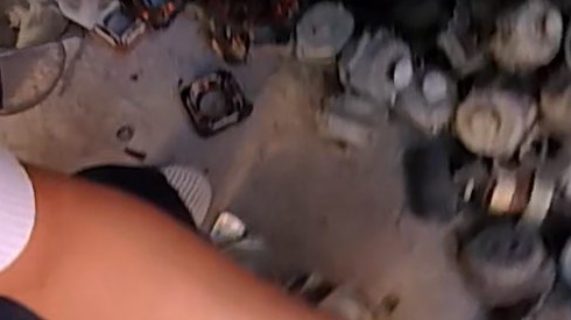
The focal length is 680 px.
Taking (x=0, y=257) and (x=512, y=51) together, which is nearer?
(x=0, y=257)

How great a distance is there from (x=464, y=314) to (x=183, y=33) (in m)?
0.556

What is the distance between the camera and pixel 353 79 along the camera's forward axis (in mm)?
918

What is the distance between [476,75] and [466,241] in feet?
0.716

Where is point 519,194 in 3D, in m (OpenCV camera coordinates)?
(0.290, 0.043, 0.934)

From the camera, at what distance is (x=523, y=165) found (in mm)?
933

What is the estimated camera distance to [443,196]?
0.948m

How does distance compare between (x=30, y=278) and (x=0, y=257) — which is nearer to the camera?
(x=0, y=257)

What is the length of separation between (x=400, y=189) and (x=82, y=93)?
0.472 meters

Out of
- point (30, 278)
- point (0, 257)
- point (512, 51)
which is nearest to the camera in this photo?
point (0, 257)

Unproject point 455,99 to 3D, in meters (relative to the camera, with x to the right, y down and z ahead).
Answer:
(0.228, -0.085, 0.995)

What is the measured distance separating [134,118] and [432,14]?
0.445 metres

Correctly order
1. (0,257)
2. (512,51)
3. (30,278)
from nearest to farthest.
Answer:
(0,257)
(30,278)
(512,51)

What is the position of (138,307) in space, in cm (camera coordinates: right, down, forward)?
(-7.8, 7.8, 34.9)

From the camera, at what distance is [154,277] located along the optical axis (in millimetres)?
350

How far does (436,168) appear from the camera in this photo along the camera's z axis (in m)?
0.958

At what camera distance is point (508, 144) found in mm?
919

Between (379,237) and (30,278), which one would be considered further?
(379,237)

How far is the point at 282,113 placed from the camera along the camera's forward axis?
39.48 inches

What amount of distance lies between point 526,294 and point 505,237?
7.3 centimetres

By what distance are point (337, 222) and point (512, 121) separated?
0.854 ft

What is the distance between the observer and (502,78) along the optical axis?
3.068 feet

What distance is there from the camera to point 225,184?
0.967 metres
